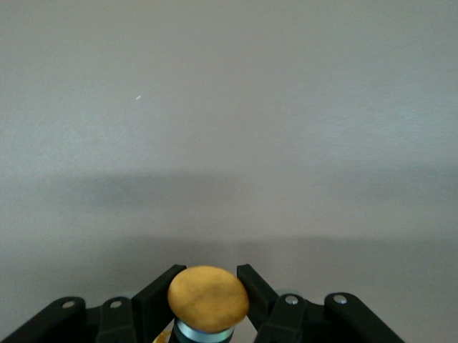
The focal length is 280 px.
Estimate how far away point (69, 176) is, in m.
0.257
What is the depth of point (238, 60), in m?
0.236
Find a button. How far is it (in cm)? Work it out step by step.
Location: (209, 299)
Edge pixels: (169, 304), (248, 304)
Apparent span = 248 − 169 = 79 px
Physical span ≈ 3.5 cm
Distance = focal length × physical span ÷ apparent span = 280 × 3.5 ÷ 79 = 12.4 cm
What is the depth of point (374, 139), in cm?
22.8
